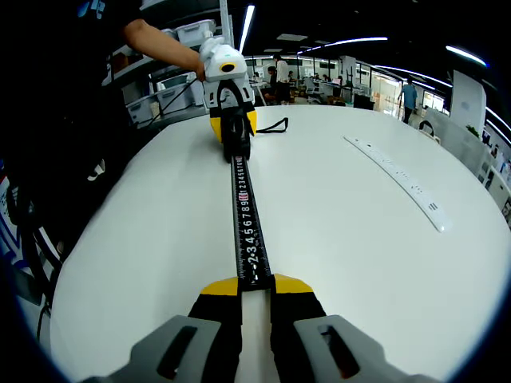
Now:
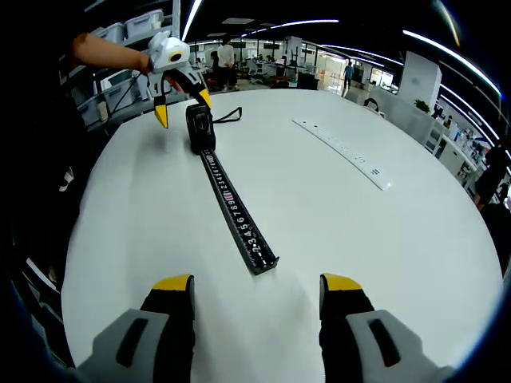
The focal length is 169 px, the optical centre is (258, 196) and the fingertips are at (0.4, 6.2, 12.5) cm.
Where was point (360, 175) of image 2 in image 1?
[415, 208]
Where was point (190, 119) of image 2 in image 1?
[223, 121]
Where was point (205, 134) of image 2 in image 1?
[239, 139]
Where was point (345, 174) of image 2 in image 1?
[398, 206]
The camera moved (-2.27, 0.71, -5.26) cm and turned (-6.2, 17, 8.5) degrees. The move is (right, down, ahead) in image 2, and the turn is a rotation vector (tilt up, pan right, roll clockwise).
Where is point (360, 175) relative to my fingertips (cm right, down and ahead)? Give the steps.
Same point in image 1: (415, 208)
Lens distortion: too large to triangulate
Estimated depth: about 26.8 cm
Right of the camera: about 18.6 cm
Down from the camera: about -3.8 cm
From the fingertips = (right, down, depth) - fingertips = (18.6, -3.8, 26.8) - (0.4, 6.2, 12.5) = (18.2, -10.0, 14.3) cm
Is that point where the fingertips would close? no
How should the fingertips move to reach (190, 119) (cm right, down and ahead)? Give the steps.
Same point in image 1: (223, 121)
Lens distortion: too large to triangulate
Estimated depth: about 25.9 cm
Right of the camera: about -12.1 cm
Down from the camera: about -13.7 cm
From the fingertips = (right, down, depth) - fingertips = (-12.1, -13.7, 25.9) - (0.4, 6.2, 12.5) = (-12.5, -19.9, 13.4) cm
Is that point where the fingertips would close? no
